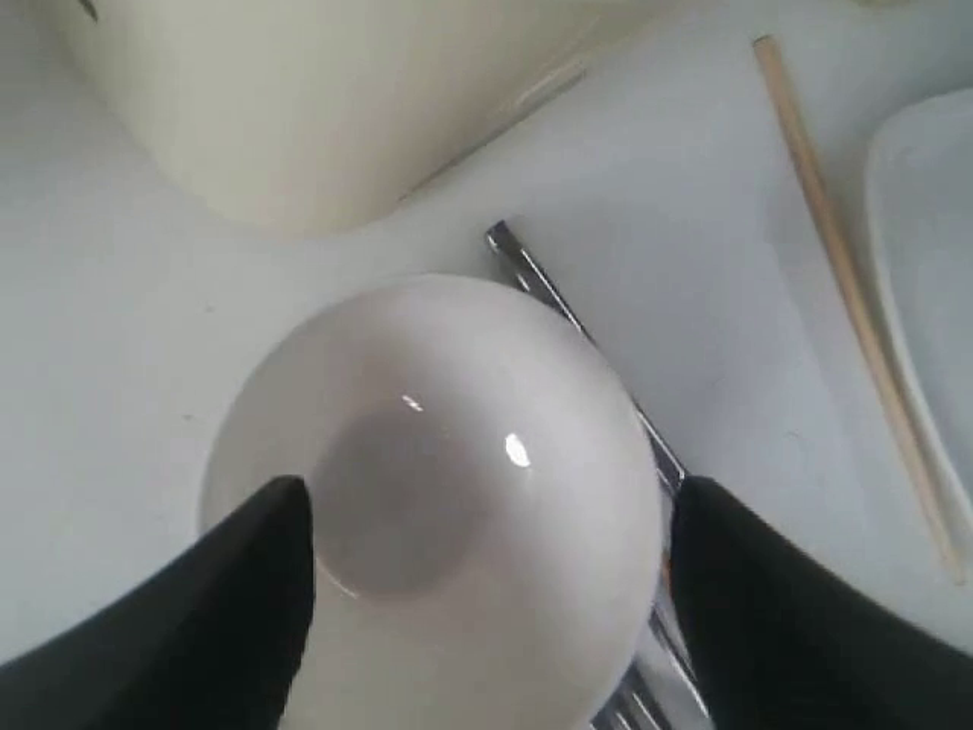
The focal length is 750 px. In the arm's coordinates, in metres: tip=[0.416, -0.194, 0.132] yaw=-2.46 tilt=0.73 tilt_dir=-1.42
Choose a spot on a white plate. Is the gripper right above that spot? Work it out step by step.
White plate: pixel (920, 155)
Where the gripper would land: (337, 528)
Offset right in the picture ≈ 0.264 m
Offset up in the picture ≈ 0.170 m
Picture right, in the arm's axes = (cos(yaw), sin(yaw)) = (cos(-2.46), sin(-2.46)) = (-0.777, -0.630)
Picture up, in the arm's axes = (-sin(yaw), cos(yaw)) = (0.630, -0.777)
Move = offset right × picture right + offset up × picture up = 0.264 × (-0.777, -0.630) + 0.170 × (0.630, -0.777) = (-0.098, -0.298) m
New position = tip + move = (0.416, -0.194) + (-0.098, -0.298) = (0.318, -0.492) m
Length of the move = √((-0.098)² + (-0.298)²) = 0.314 m
Lined up (within 0.02 m)? 0.314 ≥ 0.02, so no
